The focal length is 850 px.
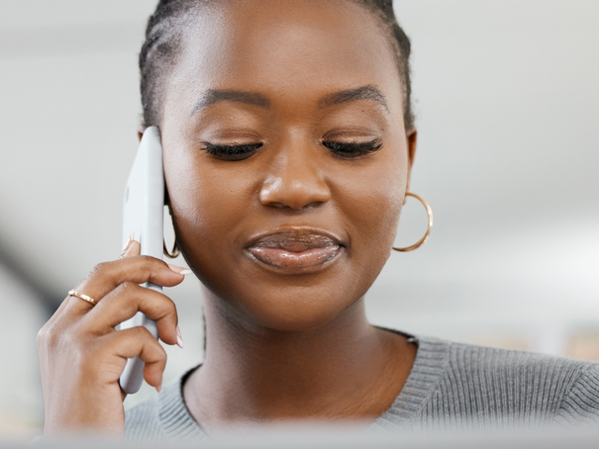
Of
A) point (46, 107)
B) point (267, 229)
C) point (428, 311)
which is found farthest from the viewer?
point (428, 311)

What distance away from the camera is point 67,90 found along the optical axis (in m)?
3.94

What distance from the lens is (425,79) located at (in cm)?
404

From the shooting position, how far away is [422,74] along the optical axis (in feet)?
13.1

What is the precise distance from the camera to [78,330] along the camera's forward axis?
2.96 feet

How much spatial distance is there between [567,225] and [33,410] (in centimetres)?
577

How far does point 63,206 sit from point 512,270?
13.8ft

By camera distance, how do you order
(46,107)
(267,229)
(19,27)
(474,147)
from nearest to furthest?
(267,229) → (19,27) → (46,107) → (474,147)

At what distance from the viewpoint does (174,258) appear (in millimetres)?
1104

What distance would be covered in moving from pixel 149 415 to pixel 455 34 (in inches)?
110

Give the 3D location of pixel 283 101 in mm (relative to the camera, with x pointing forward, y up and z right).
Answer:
(908, 132, -17)

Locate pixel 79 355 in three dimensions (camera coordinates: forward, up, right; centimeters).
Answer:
(87, -13, -23)

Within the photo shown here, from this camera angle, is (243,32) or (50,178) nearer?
(243,32)

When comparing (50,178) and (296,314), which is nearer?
(296,314)

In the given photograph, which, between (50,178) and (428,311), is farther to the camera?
(428,311)

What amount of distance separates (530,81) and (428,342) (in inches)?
128

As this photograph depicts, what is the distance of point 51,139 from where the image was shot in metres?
4.50

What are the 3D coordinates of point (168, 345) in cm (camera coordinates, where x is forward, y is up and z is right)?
(98, -14, -15)

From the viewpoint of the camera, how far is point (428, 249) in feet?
23.6

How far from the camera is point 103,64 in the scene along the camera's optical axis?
12.2 ft

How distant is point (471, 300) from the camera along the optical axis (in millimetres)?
9298

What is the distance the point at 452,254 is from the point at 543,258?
0.82m

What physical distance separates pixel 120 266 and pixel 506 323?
10.0m
